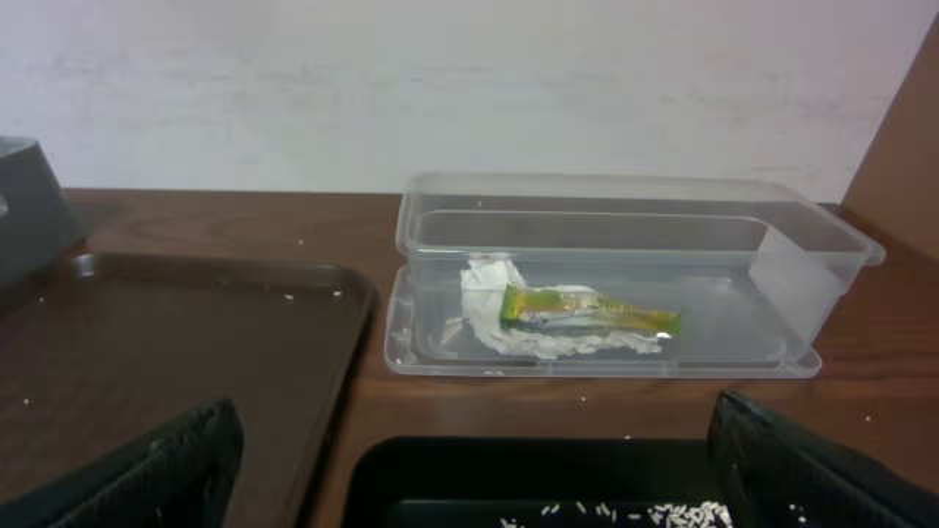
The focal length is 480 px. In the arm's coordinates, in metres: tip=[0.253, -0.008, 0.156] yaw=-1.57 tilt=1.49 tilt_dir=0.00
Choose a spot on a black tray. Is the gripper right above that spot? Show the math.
Black tray: at (426, 470)
Spot straight below the gripper: below the image
Offset right in the image ≈ -0.019 m
Offset up in the image ≈ 0.096 m
Image right, in the arm's axes = (cos(yaw), sin(yaw)) = (cos(-1.57), sin(-1.57)) = (0.001, -1.000)
Image up, in the arm's axes = (-sin(yaw), cos(yaw)) = (1.000, 0.001)
Move = offset right × image right + offset up × image up = -0.019 × (0.001, -1.000) + 0.096 × (1.000, 0.001) = (0.096, 0.019) m
Target = tip + move = (0.253, -0.008) + (0.096, 0.019) = (0.349, 0.011) m
Length of the move = √(0.096² + 0.019²) = 0.098 m
Lined up (within 0.02 m)? 0.098 ≥ 0.02, so no
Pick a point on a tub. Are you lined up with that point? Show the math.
Tub: at (616, 220)
Spot straight below the gripper: below the image
Offset right in the image ≈ 0.133 m
Offset up in the image ≈ 0.318 m
Image right, in the arm's axes = (cos(yaw), sin(yaw)) = (cos(-1.57), sin(-1.57)) = (0.001, -1.000)
Image up, in the arm's axes = (-sin(yaw), cos(yaw)) = (1.000, 0.001)
Move = offset right × image right + offset up × image up = 0.133 × (0.001, -1.000) + 0.318 × (1.000, 0.001) = (0.318, -0.133) m
Target = tip + move = (0.253, -0.008) + (0.318, -0.133) = (0.571, -0.141) m
Length of the move = √(0.318² + (-0.133)²) = 0.345 m
Lined up (within 0.02 m)? 0.345 ≥ 0.02, so no
